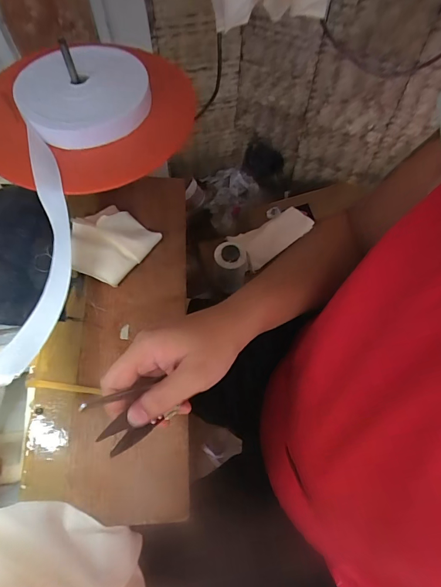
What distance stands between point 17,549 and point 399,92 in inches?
38.69

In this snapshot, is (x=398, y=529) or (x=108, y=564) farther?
(x=108, y=564)

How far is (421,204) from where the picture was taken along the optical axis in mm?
257

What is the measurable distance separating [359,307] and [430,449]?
0.367ft

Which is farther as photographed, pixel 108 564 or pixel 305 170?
pixel 305 170

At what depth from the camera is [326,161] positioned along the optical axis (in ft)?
3.386

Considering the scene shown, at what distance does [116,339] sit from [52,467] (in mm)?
133

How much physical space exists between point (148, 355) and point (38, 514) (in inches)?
6.29

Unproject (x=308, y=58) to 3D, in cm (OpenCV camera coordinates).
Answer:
(20.1, -53.9, 83.7)

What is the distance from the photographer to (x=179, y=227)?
0.470 metres

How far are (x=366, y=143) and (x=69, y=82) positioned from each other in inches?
30.71

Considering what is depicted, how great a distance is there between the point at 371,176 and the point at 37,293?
0.904 meters

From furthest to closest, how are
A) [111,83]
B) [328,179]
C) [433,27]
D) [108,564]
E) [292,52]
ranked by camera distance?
1. [328,179]
2. [292,52]
3. [433,27]
4. [111,83]
5. [108,564]

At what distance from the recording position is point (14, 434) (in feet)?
1.282

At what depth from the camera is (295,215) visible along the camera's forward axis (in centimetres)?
77.5

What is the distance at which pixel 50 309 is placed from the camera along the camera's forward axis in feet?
1.141

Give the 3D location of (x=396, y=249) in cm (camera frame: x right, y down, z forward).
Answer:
(13.0, -3.3, 27.0)

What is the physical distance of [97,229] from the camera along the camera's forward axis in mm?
426

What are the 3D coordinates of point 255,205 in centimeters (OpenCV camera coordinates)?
(11.0, -27.7, 115.8)

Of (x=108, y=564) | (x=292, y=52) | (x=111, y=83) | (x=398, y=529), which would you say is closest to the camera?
(x=398, y=529)

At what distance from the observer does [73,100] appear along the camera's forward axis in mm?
375

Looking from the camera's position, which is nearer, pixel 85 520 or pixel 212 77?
pixel 85 520

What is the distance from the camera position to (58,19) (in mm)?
748
